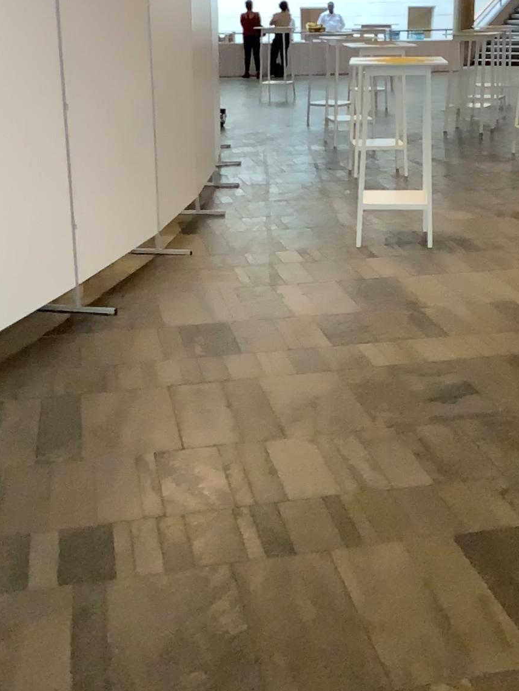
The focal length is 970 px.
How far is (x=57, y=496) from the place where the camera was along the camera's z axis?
3.18 meters

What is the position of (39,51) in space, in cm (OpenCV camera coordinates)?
(-101, -136, 442)

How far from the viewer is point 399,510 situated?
3.04 meters

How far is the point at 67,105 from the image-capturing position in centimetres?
473

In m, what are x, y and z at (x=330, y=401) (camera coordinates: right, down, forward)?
(0.28, 0.22, 3.85)

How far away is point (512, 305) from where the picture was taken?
4.92 m

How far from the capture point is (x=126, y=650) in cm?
244

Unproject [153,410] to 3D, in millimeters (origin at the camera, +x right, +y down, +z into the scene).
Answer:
(-410, 249, 3806)

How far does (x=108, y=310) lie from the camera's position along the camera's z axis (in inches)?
198

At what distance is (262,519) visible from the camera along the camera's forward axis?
3.01 meters

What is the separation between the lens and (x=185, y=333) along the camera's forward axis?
468 centimetres

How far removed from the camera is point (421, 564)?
2.74 meters
